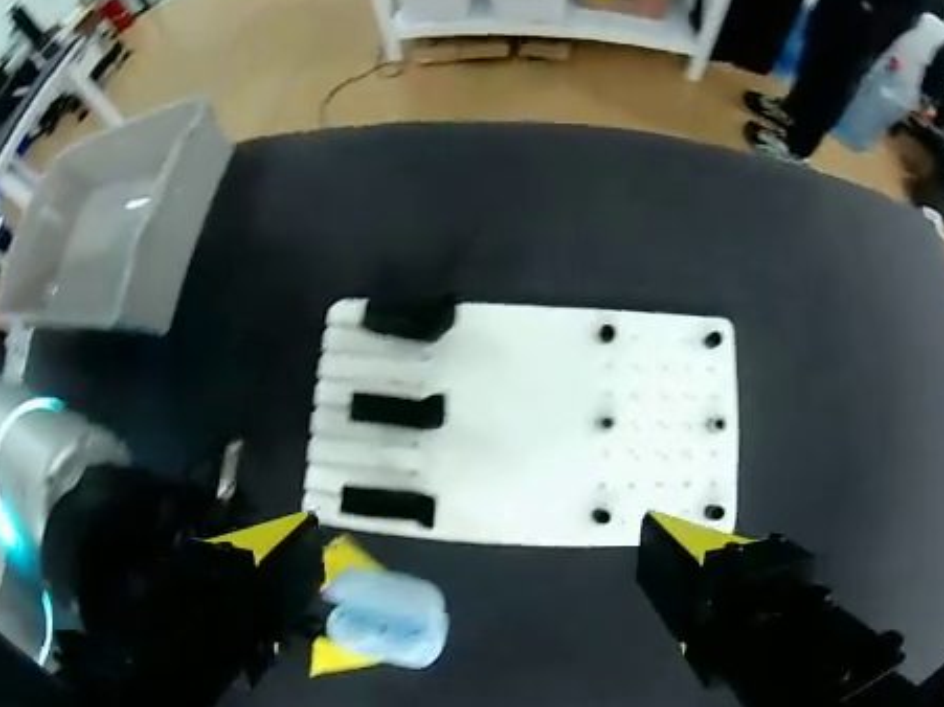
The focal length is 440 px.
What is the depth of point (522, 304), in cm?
31.1
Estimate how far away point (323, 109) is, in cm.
132.7
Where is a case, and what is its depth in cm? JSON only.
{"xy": [386, 618], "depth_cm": 14.8}
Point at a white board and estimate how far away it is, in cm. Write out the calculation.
Pixel: (545, 425)
Edges: (517, 544), (529, 306)
Size in pixels = sqrt((529 - 517)^2 + (544 - 306)^2) = 238 px
Actual size: about 15.9 cm
Distance = focal length * actual size / size in pixels = 440 * 15.9 / 238 = 29.4 cm
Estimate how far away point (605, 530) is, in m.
0.26
